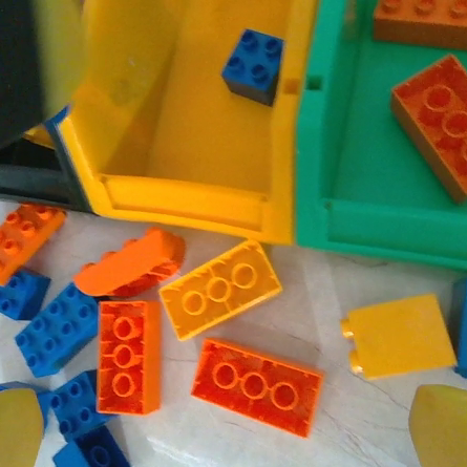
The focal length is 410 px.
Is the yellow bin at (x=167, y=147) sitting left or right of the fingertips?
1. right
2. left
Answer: 2
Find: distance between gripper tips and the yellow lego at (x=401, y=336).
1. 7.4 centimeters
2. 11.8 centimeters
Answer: 2
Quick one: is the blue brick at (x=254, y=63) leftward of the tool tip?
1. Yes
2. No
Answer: 2
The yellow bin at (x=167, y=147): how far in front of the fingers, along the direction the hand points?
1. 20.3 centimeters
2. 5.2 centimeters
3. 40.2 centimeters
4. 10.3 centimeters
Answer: 1
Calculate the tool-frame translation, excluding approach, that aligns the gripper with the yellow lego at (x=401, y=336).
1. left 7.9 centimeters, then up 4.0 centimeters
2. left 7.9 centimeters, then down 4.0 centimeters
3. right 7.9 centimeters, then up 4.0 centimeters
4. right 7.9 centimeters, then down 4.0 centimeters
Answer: 4
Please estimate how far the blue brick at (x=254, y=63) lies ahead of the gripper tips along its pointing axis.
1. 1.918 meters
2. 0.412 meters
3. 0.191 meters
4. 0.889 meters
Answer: 3
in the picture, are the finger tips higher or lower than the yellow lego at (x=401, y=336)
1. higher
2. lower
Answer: 2
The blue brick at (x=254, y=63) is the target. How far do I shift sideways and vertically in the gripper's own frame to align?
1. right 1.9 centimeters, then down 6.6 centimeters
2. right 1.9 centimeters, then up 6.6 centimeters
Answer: 2
